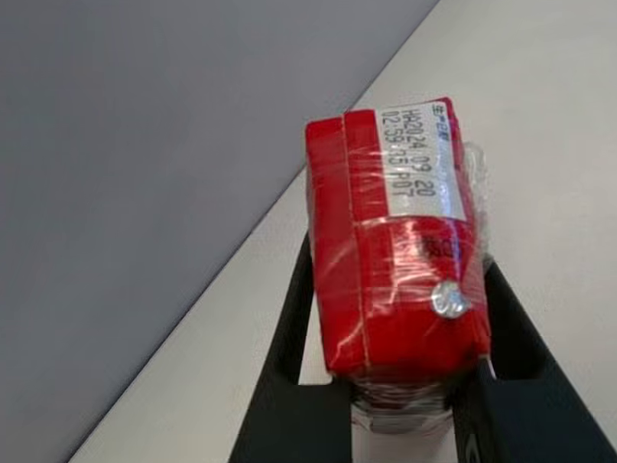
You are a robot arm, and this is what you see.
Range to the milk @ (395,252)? 7.8 centimeters
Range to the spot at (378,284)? 7.6 centimeters
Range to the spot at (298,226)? 19.4 centimeters
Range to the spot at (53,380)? 15.8 centimeters
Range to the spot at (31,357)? 14.8 centimeters
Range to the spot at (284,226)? 19.5 centimeters
